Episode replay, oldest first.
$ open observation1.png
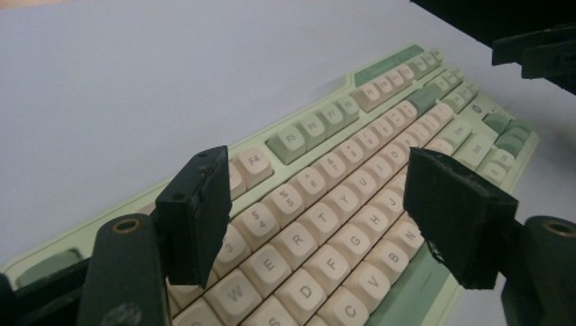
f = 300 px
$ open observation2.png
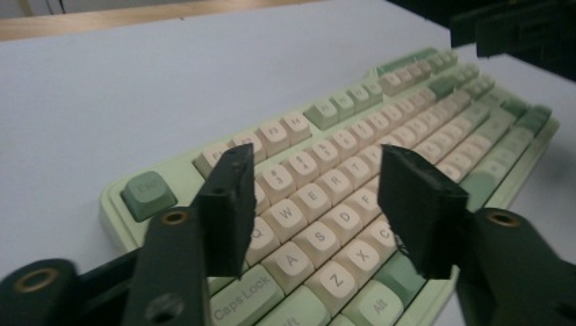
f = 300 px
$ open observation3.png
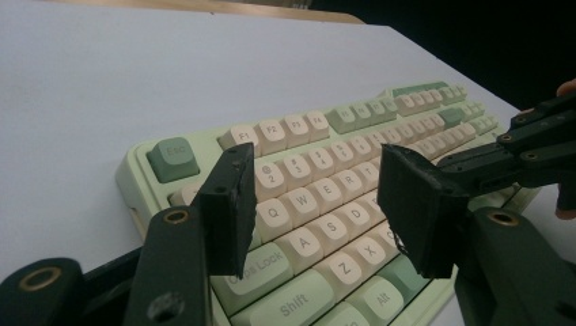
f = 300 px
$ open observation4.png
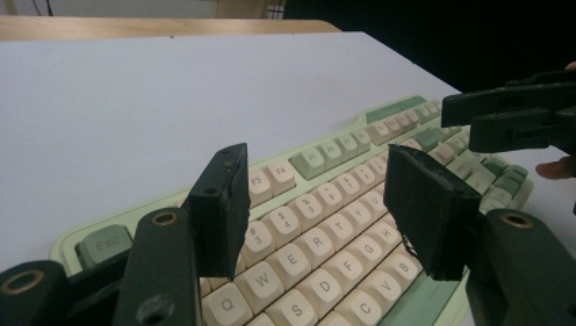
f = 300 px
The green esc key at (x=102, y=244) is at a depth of 11.5 centimetres.
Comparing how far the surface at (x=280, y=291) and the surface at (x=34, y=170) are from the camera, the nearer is the surface at (x=280, y=291).
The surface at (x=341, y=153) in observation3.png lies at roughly 18.1 centimetres from the camera.
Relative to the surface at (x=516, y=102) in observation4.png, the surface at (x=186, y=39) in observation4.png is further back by 13.9 centimetres.
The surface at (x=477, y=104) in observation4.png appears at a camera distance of 21.7 centimetres.
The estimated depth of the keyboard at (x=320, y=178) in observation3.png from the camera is 16.9 centimetres.
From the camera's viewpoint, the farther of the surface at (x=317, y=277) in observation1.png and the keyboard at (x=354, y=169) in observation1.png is the keyboard at (x=354, y=169) in observation1.png.
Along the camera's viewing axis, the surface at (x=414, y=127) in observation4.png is 28.2 centimetres out.
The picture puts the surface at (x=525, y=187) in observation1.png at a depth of 25.2 centimetres.
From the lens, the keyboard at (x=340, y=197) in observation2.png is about 16.1 centimetres away.
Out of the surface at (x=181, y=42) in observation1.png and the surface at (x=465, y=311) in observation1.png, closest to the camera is the surface at (x=465, y=311) in observation1.png.
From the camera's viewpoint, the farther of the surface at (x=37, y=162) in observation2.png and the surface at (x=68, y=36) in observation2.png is the surface at (x=68, y=36) in observation2.png.
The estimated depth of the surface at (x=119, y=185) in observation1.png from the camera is 17.0 centimetres.
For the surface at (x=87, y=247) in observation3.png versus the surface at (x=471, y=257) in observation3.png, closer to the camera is the surface at (x=471, y=257) in observation3.png.
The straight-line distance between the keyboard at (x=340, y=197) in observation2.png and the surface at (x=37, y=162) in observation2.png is 18.2 centimetres.
